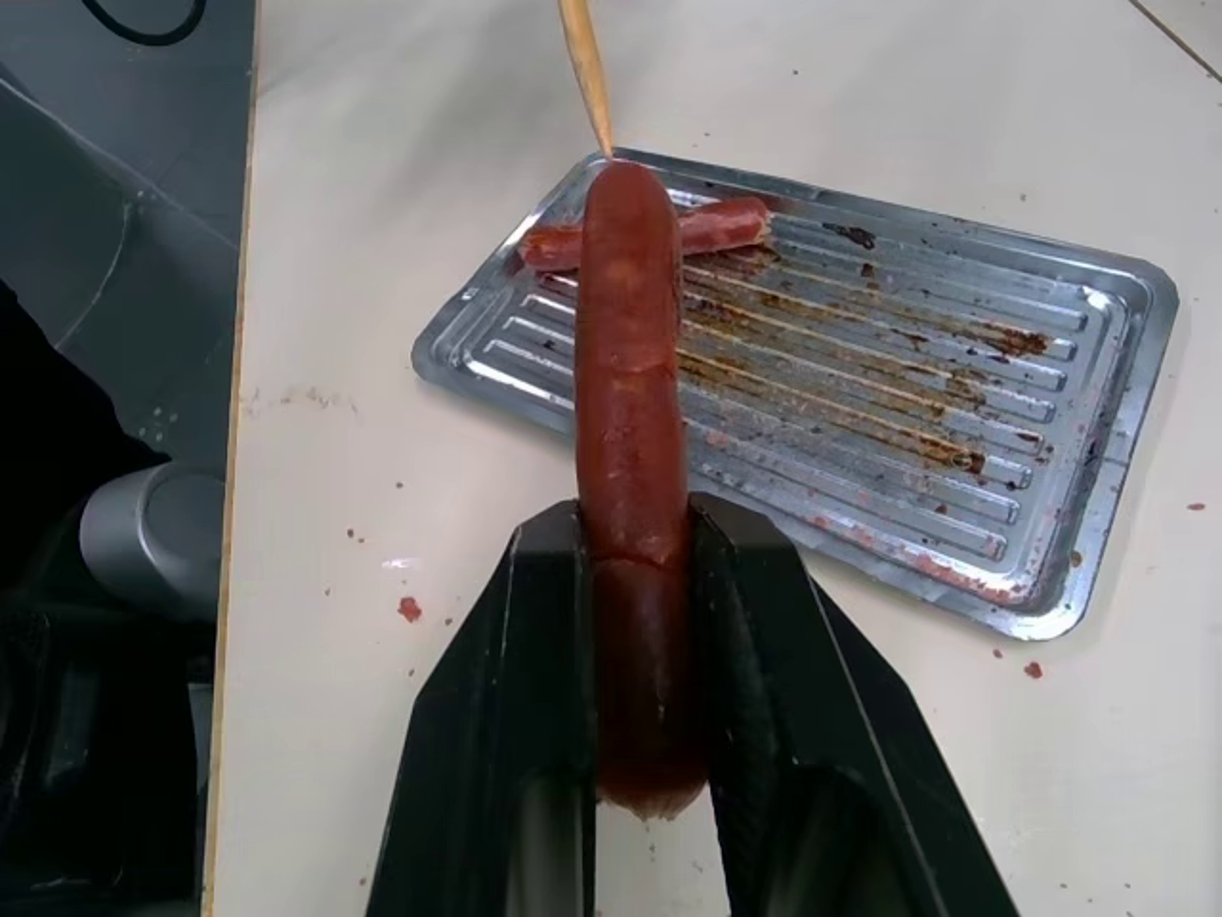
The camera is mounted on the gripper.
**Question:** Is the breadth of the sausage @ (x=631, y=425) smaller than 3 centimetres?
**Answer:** yes

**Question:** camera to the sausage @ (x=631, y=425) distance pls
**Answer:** About 0.090 metres from the camera.

